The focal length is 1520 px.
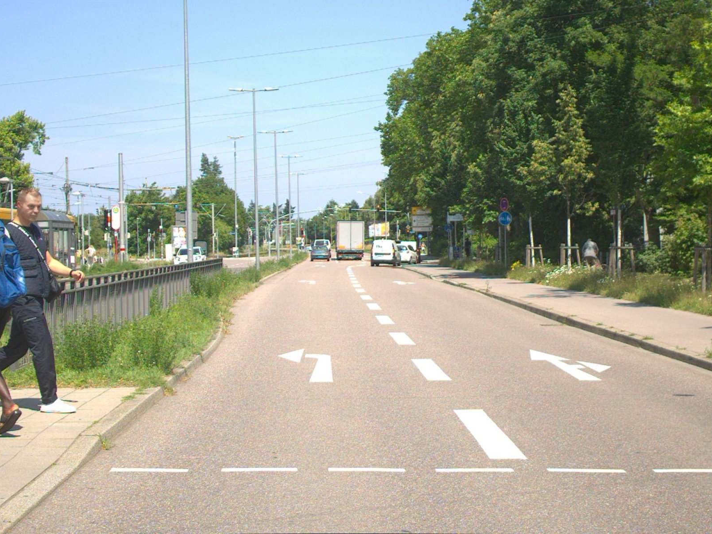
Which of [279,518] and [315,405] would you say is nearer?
[279,518]

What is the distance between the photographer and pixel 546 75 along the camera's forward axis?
2340 inches

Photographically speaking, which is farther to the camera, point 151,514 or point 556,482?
point 556,482

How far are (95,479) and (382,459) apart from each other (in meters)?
2.02

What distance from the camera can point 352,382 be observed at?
16384 millimetres

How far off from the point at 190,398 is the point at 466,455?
177 inches

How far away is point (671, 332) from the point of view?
76.5 ft

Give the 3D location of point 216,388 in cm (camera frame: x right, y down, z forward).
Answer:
(-143, 124, 1567)

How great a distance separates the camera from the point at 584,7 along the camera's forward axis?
196 ft

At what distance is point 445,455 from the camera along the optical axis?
10.8 metres

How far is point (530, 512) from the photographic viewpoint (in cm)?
857

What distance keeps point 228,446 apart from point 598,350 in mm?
10895

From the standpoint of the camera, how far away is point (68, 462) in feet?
32.9

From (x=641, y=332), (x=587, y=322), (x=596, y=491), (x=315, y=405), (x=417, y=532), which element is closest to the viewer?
(x=417, y=532)

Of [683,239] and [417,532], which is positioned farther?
[683,239]

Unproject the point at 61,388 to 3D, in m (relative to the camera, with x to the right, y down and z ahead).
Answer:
(-2.40, 0.98, 12.41)

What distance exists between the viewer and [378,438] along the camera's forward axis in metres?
11.7

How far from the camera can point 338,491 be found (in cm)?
913

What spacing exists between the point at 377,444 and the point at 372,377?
560 centimetres

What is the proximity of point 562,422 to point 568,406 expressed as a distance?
116 cm

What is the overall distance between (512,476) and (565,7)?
51.5 m

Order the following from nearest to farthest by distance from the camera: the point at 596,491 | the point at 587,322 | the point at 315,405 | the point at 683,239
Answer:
the point at 596,491 < the point at 315,405 < the point at 587,322 < the point at 683,239

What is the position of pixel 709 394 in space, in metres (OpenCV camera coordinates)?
(3.48, 1.26, 15.07)
